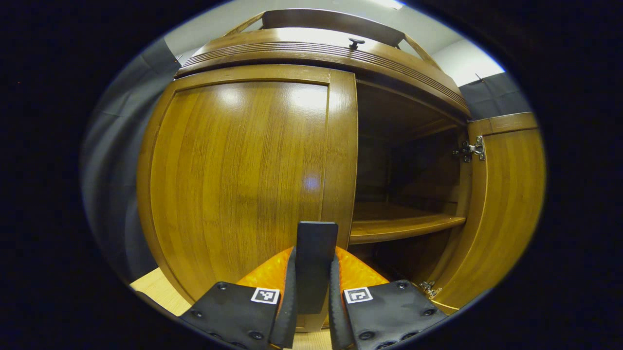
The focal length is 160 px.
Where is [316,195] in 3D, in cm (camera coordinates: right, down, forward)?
(0.6, 1.8, 14.5)

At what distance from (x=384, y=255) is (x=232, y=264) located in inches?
21.00

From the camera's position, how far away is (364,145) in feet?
1.627

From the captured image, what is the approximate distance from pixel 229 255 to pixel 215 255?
2.0 cm

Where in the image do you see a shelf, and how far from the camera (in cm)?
(399, 224), 19.1 cm

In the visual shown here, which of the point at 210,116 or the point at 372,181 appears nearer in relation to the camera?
the point at 210,116

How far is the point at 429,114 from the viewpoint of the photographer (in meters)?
0.198

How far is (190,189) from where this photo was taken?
0.421 ft

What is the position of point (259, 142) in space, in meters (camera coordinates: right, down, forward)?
(-0.049, -0.039, 0.140)

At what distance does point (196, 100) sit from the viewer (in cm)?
12.9

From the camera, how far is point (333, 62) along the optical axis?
145mm

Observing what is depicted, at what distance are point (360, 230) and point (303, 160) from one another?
11.3 centimetres

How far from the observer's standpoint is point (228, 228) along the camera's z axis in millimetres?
133

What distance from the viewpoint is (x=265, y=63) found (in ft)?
0.460

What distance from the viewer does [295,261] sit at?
0.110 meters

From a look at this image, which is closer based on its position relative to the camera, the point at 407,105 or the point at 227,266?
the point at 227,266

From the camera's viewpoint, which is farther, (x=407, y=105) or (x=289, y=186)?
(x=407, y=105)

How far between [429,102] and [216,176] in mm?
320
